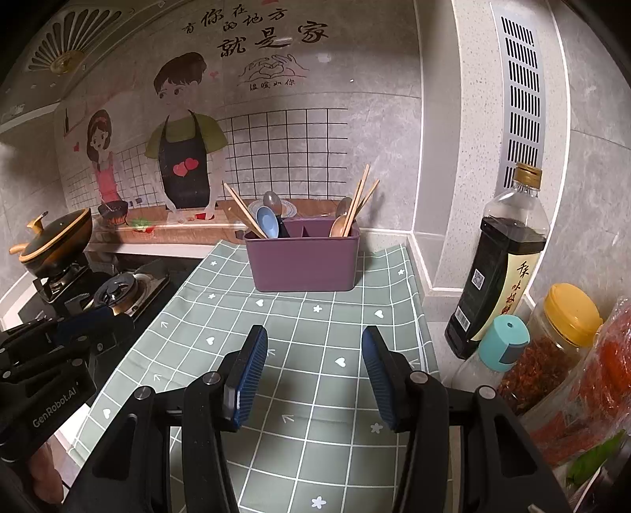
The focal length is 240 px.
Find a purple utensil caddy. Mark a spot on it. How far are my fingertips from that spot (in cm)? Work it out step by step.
Where the fingertips would meet: pixel (317, 334), depth ≈ 12.9 cm
Purple utensil caddy: pixel (312, 261), depth ≈ 38.8 cm
Forward = object depth − fingertip depth = 38.8 − 12.9 = 25.9 cm
Right of the fingertips ≈ -0.6 cm
Down from the fingertips ≈ -4.7 cm
Distance = √(forward² + right² + down²) = √(25.9² + (-0.6)² + (-4.7)²) = 26.3 cm
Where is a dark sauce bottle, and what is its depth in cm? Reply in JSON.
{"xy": [516, 227], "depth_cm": 19.3}
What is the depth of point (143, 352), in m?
0.29
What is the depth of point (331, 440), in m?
0.21
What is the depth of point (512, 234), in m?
0.18
